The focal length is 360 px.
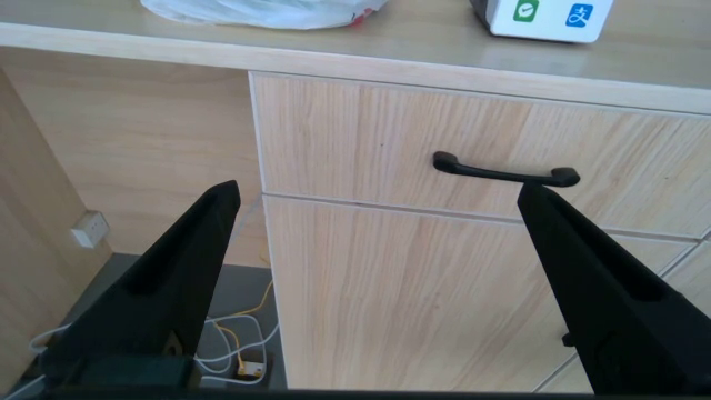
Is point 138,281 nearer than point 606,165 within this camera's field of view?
Yes

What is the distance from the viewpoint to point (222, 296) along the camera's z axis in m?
1.249

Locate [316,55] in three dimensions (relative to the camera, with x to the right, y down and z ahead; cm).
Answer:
(-3.0, -12.2, 29.6)

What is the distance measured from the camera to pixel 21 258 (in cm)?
100.3

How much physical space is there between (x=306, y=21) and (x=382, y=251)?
0.262 m

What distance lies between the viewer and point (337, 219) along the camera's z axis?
41.8cm

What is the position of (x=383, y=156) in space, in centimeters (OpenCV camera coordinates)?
(2.9, -4.9, 35.5)

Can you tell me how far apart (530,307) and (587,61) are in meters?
0.318

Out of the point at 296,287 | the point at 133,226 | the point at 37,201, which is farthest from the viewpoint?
the point at 133,226

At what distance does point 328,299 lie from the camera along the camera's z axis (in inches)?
20.81

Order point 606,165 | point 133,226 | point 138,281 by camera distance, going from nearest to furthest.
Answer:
point 138,281 → point 606,165 → point 133,226

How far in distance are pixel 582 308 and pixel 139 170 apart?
1.206 meters

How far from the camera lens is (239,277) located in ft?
4.270

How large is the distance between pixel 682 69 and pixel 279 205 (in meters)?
0.383

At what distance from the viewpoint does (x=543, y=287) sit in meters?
0.460

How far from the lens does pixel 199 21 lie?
1.048ft

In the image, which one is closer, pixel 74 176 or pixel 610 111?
pixel 610 111

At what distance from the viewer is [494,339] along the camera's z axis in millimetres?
552

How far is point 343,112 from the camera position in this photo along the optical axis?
1.080 feet

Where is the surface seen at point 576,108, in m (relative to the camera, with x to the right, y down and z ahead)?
(0.185, -0.082, 0.305)

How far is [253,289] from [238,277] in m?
0.080

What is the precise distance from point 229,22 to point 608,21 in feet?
1.218

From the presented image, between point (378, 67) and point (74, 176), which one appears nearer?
point (378, 67)
